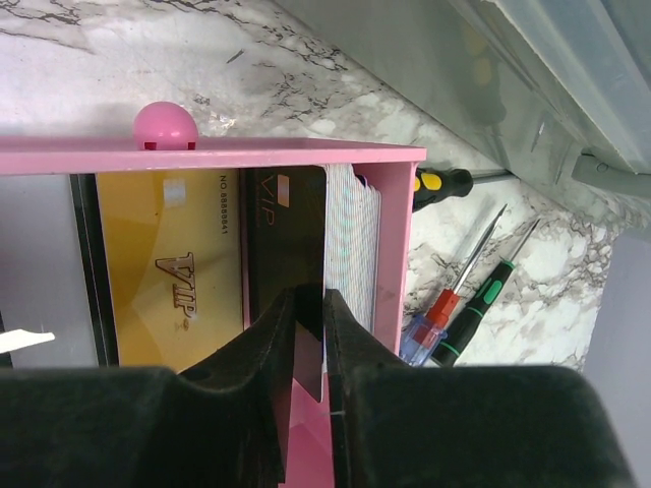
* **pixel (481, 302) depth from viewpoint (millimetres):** 303
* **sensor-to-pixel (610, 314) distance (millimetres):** 462
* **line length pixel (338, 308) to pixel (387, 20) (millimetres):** 119
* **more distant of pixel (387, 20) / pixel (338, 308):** pixel (387, 20)
